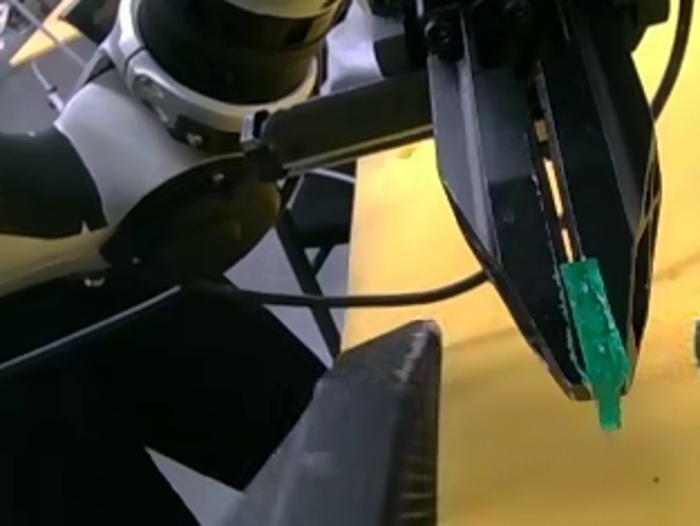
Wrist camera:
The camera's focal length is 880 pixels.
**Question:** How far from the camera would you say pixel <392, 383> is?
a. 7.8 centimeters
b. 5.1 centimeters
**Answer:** a

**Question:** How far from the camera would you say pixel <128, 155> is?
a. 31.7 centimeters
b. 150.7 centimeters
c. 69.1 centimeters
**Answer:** a

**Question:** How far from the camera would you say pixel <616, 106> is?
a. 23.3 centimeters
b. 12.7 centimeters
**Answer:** b

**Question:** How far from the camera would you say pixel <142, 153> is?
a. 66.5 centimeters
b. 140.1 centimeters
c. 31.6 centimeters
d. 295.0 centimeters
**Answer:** c

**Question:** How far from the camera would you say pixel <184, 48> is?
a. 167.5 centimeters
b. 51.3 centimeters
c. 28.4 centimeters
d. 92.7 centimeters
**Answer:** c

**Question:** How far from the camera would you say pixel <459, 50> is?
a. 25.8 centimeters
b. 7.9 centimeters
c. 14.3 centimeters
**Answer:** c

